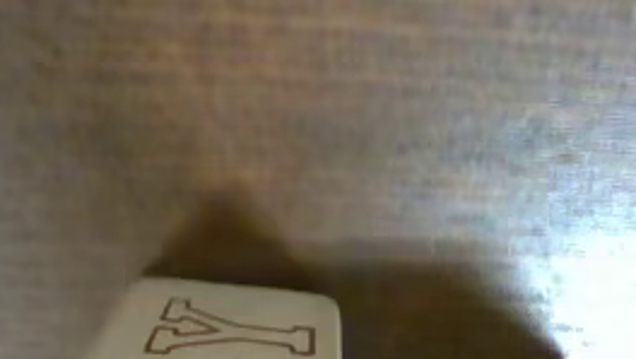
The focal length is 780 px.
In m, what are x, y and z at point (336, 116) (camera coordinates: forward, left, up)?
(0.107, -0.002, 0.008)

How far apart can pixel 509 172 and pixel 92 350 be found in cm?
6.2

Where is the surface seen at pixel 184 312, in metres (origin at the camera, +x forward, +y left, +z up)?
(0.101, 0.018, -0.017)

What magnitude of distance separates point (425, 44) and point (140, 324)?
51mm

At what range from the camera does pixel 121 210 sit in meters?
0.108

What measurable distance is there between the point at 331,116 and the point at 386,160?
0.034 ft

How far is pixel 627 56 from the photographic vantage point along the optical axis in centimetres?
11.0

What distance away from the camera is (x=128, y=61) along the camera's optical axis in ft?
0.328

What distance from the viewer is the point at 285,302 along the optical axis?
111mm

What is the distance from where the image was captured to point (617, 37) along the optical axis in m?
0.108

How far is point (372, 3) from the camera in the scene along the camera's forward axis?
0.102m

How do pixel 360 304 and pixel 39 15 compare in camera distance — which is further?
pixel 360 304

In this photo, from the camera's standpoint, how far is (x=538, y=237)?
0.119 metres

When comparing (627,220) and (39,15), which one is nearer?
(39,15)

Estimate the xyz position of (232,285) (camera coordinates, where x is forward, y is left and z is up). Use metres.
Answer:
(0.115, 0.013, -0.016)

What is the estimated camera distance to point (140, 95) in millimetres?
102

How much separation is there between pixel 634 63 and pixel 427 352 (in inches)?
1.99

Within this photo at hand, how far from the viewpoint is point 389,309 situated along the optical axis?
120mm

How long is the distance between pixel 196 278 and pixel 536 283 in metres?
0.050
